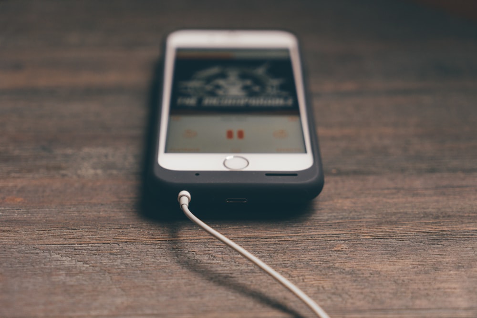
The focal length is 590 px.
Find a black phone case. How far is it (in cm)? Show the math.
Location: (233, 180)
Opposite edges: (149, 170), (322, 184)
Size in pixels = √((322 − 149)² + (184 − 170)²) = 174 px
Physical size ≈ 7.0 cm
Distance = focal length × physical size ÷ size in pixels = 590 × 7.0 ÷ 174 = 23.7 cm
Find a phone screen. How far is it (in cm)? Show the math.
Location: (233, 103)
Opposite edges: (171, 99), (298, 107)
Size in pixels = √((298 − 171)² + (107 − 99)²) = 127 px
Physical size ≈ 6.0 cm
Distance = focal length × physical size ÷ size in pixels = 590 × 6.0 ÷ 127 = 27.9 cm
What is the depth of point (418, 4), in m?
0.377
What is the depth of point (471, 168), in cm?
26.0
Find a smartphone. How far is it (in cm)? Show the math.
Location: (235, 119)
Opposite edges: (211, 31), (258, 202)
Size in pixels = √((258 − 211)² + (202 − 31)²) = 177 px
Physical size ≈ 8.0 cm
Distance = focal length × physical size ÷ size in pixels = 590 × 8.0 ÷ 177 = 26.7 cm
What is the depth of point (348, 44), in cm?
34.1
